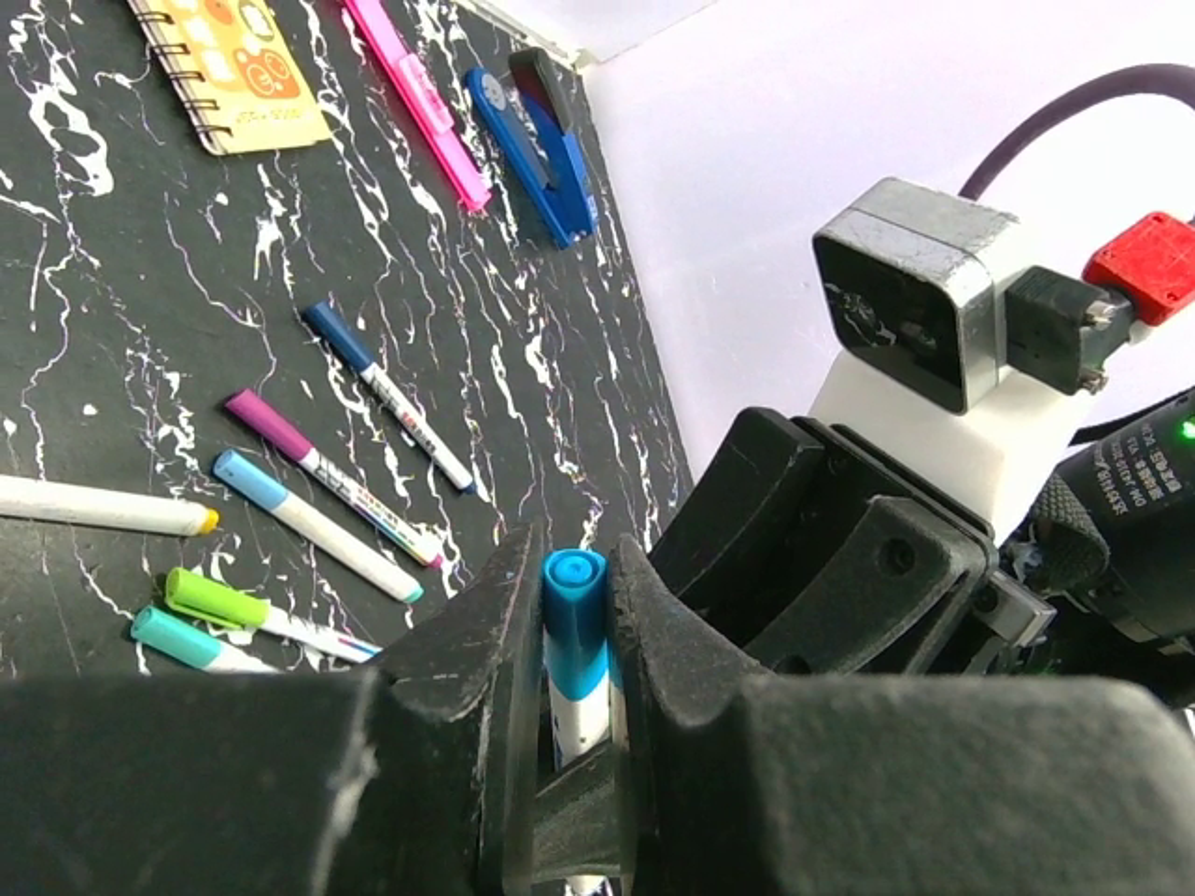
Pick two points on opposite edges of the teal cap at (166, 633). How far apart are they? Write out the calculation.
Real size ≈ 3.2 cm
Endpoints: (134, 618), (215, 657)
Size in pixels = √((215 - 134)² + (657 - 618)²) = 90 px
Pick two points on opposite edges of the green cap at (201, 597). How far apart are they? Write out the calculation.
Real size ≈ 4.0 cm
Endpoints: (166, 584), (262, 621)
Size in pixels = √((262 - 166)² + (621 - 584)²) = 103 px
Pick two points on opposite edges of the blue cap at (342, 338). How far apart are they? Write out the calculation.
Real size ≈ 4.0 cm
Endpoints: (311, 306), (369, 365)
Size in pixels = √((369 - 311)² + (365 - 306)²) = 83 px
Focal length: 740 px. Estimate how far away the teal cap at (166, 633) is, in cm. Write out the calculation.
Distance = focal length · real size / size in pixels = 740 · 3.2 / 90 = 26.3 cm
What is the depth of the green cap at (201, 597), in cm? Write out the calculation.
Distance = focal length · real size / size in pixels = 740 · 4.0 / 103 = 28.7 cm
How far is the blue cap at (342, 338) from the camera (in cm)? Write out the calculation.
Distance = focal length · real size / size in pixels = 740 · 4.0 / 83 = 35.7 cm
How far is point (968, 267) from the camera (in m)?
0.142
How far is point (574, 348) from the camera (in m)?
0.604
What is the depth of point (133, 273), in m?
0.294
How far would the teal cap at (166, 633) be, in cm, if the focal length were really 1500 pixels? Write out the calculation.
Distance = focal length · real size / size in pixels = 1500 · 3.2 / 90 = 53.3 cm
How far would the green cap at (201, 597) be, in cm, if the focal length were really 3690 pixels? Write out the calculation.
Distance = focal length · real size / size in pixels = 3690 · 4.0 / 103 = 143.3 cm
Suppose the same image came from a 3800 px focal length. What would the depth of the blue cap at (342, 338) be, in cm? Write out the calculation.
Distance = focal length · real size / size in pixels = 3800 · 4.0 / 83 = 183.1 cm
